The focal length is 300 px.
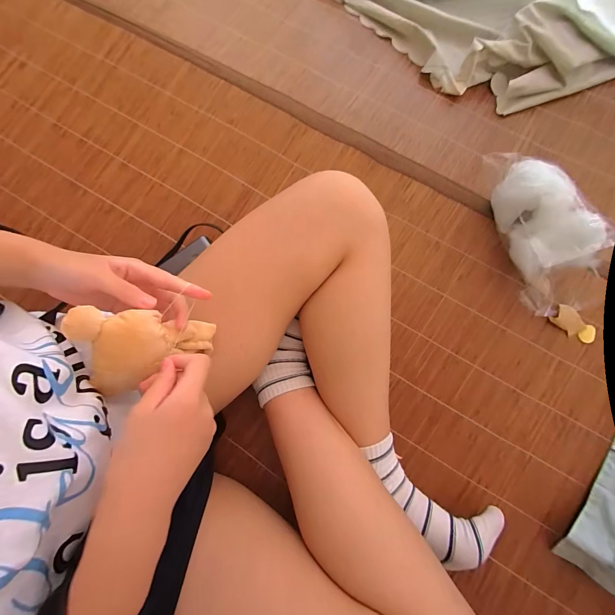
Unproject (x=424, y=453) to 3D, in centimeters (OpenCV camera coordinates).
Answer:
(17.3, 21.4, 44.4)

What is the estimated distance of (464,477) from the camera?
1.406ft

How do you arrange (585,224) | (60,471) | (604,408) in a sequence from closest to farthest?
(60,471) → (585,224) → (604,408)

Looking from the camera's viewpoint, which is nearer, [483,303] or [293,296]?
[293,296]

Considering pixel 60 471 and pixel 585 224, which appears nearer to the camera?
pixel 60 471

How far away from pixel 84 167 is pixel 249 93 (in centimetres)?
30.9

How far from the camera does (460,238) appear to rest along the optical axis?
46.7 centimetres

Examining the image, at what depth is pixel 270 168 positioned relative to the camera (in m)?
0.51

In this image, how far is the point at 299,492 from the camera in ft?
1.17

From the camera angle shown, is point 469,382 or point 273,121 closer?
point 469,382

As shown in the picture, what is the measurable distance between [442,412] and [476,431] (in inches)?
2.06

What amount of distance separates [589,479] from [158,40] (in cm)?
97.3

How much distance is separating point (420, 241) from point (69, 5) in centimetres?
77.7

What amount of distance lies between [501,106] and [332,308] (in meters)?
0.47

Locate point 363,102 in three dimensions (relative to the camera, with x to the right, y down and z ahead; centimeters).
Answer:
(9.5, -34.6, 51.1)

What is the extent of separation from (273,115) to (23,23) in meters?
0.52

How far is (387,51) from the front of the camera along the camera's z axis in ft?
1.77

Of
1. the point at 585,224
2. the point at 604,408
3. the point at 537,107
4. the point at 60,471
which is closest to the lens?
the point at 60,471

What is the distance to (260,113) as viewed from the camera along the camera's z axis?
1.682 feet

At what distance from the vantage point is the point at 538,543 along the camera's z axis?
15.87 inches

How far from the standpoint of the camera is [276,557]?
0.32 metres

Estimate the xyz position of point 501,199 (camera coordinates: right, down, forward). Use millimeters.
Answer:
(278, -155, 431)

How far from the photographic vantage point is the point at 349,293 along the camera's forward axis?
0.37m
